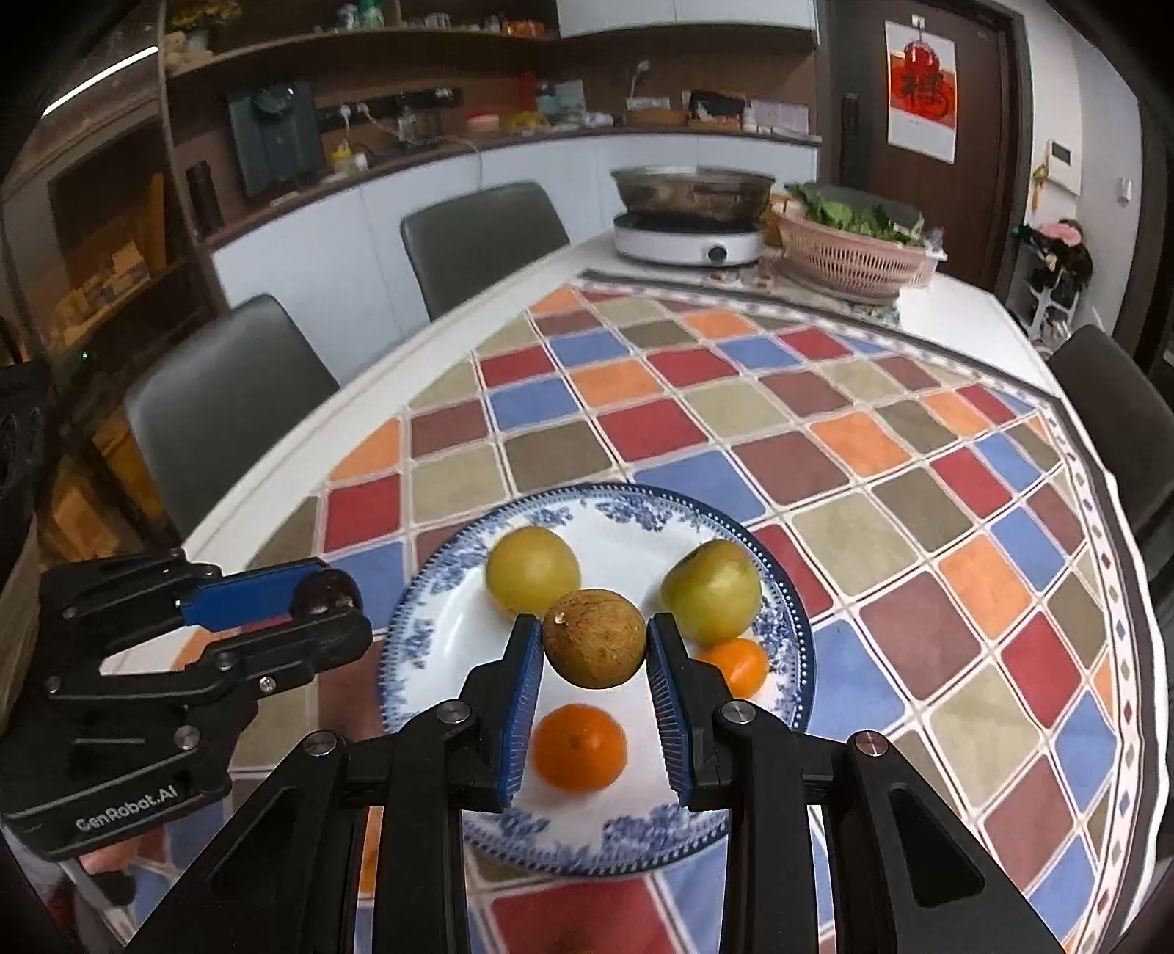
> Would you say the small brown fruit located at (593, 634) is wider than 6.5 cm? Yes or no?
no
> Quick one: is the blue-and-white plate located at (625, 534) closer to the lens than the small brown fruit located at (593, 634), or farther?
farther
